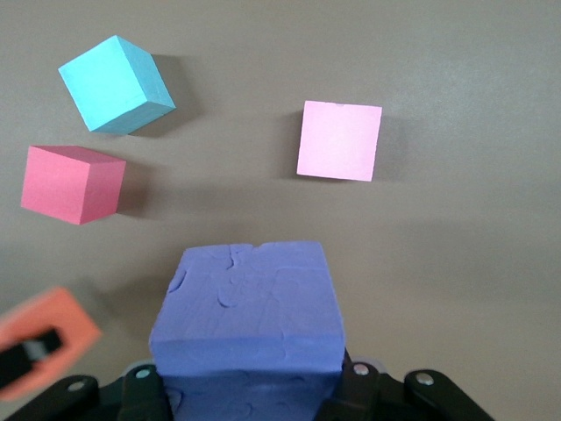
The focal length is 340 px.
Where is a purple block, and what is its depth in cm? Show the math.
Location: (248, 335)
Endpoints: (152, 331), (343, 331)
Apparent size = 343 - 152 = 191 px
True size: about 6.0 cm
Distance = focal length * true size / apparent size = 340 * 6.0 / 191 = 10.7 cm
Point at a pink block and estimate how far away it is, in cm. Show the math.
Location: (339, 132)
Endpoints: (301, 136), (376, 144)
Apparent size = sqrt((376 - 301)^2 + (144 - 136)^2) = 75 px
True size: about 6.1 cm
Distance = focal length * true size / apparent size = 340 * 6.1 / 75 = 27.7 cm
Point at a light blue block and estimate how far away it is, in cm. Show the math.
Location: (114, 82)
Endpoints: (96, 46), (137, 128)
Apparent size = sqrt((137 - 96)^2 + (128 - 46)^2) = 92 px
True size: about 7.9 cm
Distance = focal length * true size / apparent size = 340 * 7.9 / 92 = 29.2 cm
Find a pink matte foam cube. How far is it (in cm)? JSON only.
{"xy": [73, 183], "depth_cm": 30.3}
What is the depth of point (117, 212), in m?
0.370
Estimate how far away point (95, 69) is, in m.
0.283
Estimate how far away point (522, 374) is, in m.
0.358
